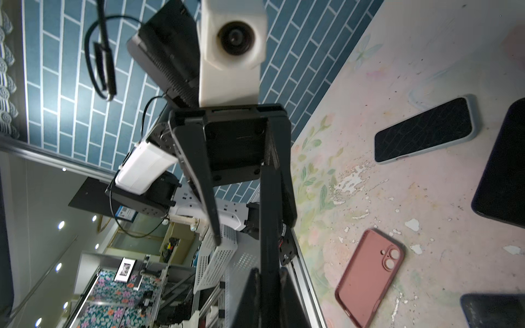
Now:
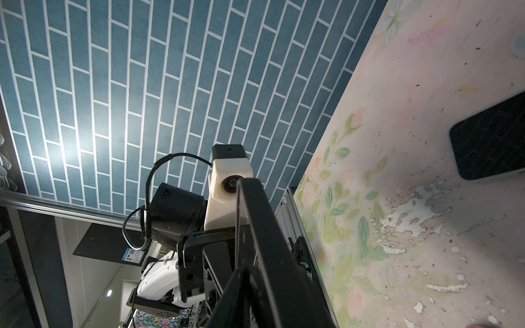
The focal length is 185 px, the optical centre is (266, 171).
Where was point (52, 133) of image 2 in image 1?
[68, 90]
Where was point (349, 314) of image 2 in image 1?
[309, 243]
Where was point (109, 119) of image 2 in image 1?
[127, 86]
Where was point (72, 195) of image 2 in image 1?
[75, 150]
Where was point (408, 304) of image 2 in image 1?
[341, 229]
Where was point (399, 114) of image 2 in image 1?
[354, 121]
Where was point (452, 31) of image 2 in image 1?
[387, 76]
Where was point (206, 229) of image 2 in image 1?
moved
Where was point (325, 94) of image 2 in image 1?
[308, 97]
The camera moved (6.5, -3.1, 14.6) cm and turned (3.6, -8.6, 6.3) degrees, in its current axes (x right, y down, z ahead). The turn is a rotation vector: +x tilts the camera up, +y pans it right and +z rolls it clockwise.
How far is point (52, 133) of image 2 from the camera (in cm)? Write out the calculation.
In image 1: (68, 90)
Lens distortion: small
Corrected for the turn = (68, 90) rotated by (-3.6, 8.6, -6.3) degrees = (117, 130)
Parallax in x = 117 - 52 = 65 px
Pixels from centre = 117 - 266 = -149 px
Depth = (focal length * move right - pixels from centre * move ahead) / parallax = (185 * 6.5 - (-149) * 14.6) / 65 = (1202.5 - (-2175.4)) / 65 = 3377.9 / 65 = 52.0 cm
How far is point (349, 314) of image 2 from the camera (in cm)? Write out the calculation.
In image 1: (309, 243)
Lens distortion: small, but non-square pixels can throw off triangulation
Depth ≈ 30.6 cm
